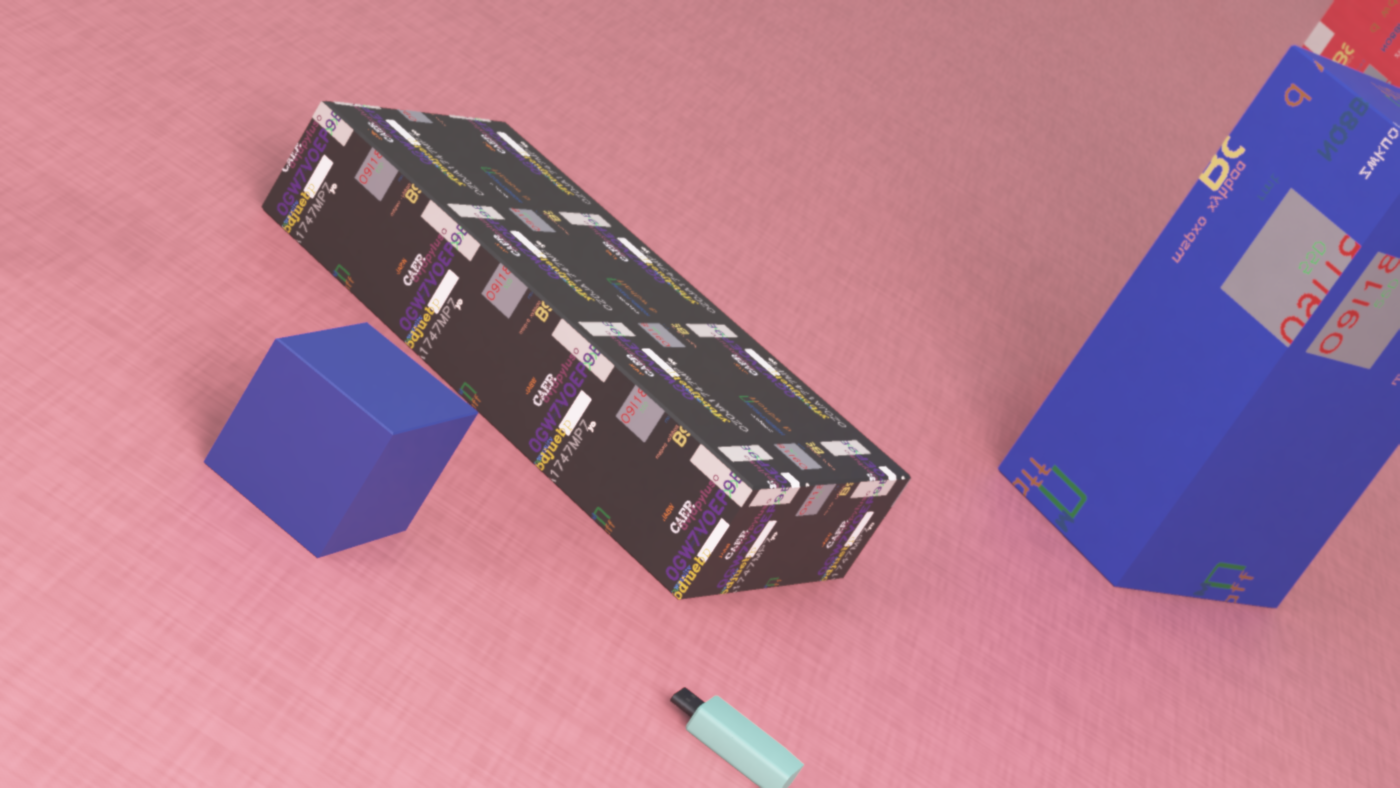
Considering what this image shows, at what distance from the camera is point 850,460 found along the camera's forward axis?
2.608 feet

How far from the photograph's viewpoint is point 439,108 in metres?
0.984

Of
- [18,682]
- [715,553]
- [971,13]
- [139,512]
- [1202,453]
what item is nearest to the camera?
[18,682]

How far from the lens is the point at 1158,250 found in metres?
0.950

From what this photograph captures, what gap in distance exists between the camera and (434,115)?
85.0cm

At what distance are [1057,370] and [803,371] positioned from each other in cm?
19.5

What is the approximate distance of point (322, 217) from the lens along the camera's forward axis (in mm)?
809

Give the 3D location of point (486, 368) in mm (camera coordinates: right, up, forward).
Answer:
(-56, 7, 781)

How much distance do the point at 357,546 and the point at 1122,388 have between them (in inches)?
13.77

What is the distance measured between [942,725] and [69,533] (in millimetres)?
261

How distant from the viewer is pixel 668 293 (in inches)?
32.66

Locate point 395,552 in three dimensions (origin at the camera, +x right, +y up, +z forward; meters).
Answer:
(-0.071, -0.037, 0.687)

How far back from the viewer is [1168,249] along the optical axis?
3.109 ft

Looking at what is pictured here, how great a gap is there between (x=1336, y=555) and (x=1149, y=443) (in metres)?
0.206

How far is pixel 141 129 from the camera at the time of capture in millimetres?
823

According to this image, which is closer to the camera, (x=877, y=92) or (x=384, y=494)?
(x=384, y=494)

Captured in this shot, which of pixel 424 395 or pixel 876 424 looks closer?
pixel 424 395
